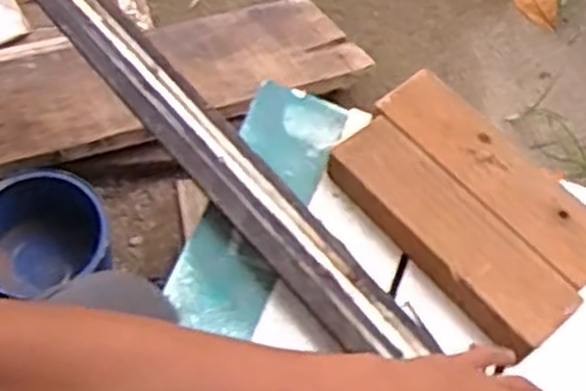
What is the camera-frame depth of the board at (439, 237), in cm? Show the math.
Edges: (338, 145), (551, 334)
Actual size parallel to the image plane: about 21.8 cm
Size in the image = sqrt((551 - 338)^2 + (334 - 145)^2) = 285 px
Focal length: about 820 px
Depth = focal length * actual size / size in the image = 820 * 21.8 / 285 = 62.7 cm
